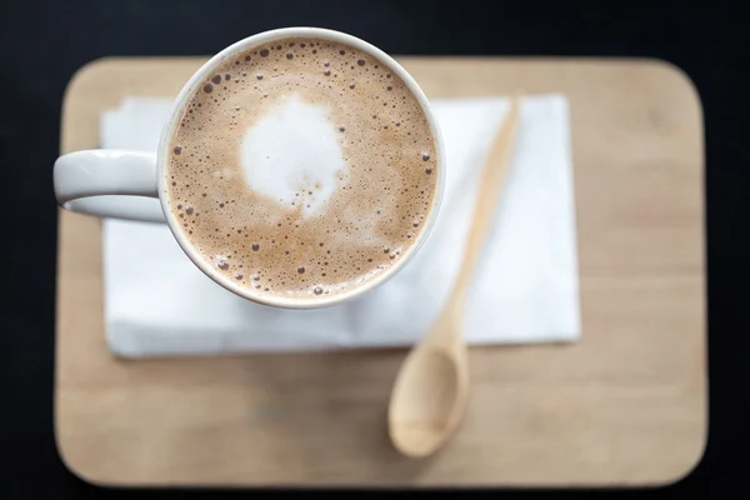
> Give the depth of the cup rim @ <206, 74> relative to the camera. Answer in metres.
About 0.337 m.
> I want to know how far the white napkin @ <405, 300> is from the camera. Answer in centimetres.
About 42.0 cm.
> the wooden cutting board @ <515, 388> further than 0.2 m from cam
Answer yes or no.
Yes.
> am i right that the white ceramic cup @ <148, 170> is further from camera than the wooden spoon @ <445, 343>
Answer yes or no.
No.
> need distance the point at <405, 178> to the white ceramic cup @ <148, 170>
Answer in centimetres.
About 7.7 cm.
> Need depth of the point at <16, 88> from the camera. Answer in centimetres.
About 45.7 cm.
